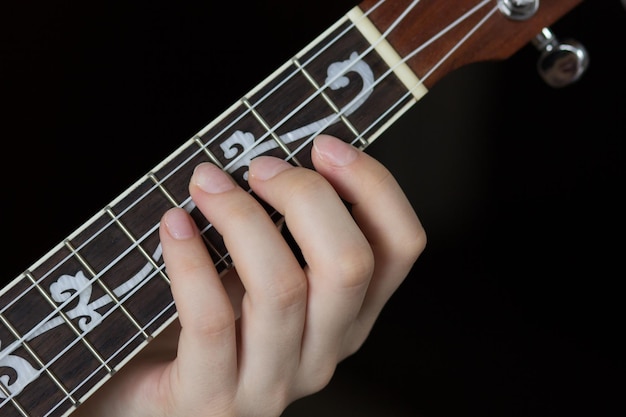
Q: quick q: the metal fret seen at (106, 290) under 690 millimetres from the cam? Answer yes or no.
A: Yes.
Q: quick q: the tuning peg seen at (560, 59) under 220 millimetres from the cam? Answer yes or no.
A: No.
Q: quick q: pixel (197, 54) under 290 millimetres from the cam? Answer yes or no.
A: No.
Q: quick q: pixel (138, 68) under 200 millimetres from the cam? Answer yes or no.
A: No.
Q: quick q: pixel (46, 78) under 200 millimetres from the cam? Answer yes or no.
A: No.
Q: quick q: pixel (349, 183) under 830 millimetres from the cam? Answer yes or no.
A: Yes.
